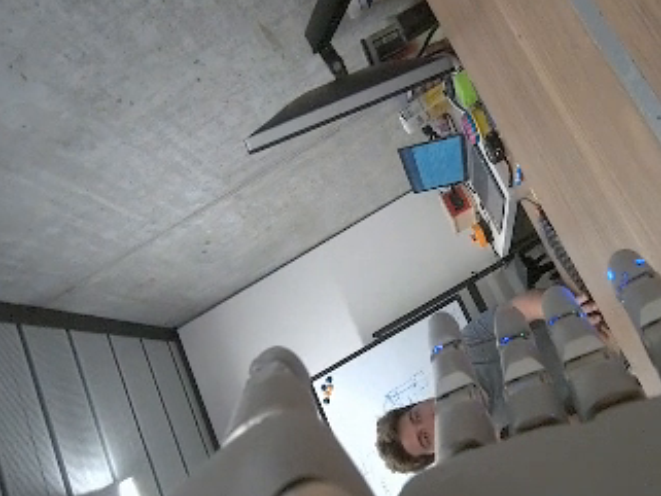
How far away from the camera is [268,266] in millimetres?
2441

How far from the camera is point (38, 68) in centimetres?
128.1

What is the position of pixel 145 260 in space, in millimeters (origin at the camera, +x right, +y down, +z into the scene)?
(-707, 62, 1988)

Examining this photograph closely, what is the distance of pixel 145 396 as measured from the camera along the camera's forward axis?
2.142 meters

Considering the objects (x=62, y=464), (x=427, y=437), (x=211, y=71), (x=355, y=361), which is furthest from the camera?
(x=355, y=361)

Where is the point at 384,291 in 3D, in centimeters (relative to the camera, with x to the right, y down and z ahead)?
(28.2, 20.7, 228.9)

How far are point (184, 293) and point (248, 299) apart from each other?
1.063 ft

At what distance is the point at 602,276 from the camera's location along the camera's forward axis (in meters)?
0.393

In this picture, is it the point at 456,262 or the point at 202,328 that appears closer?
the point at 456,262

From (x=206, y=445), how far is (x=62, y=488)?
75.0cm

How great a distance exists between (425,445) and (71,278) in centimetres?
142.9

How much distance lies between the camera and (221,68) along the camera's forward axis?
147.6 cm

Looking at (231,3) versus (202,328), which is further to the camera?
(202,328)

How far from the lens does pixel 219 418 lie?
238.3 cm

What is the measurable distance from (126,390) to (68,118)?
110.6cm

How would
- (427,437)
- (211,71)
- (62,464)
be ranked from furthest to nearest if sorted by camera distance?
(62,464)
(211,71)
(427,437)

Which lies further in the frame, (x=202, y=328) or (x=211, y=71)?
(x=202, y=328)

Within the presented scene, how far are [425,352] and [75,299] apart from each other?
4.600 feet

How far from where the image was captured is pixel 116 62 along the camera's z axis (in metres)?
1.343

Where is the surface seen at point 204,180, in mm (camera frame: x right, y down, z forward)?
(-425, -208, 1786)

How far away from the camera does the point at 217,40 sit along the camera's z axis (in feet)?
4.598

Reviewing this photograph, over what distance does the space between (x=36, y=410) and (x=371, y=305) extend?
1.344m

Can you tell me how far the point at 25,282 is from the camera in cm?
181.3
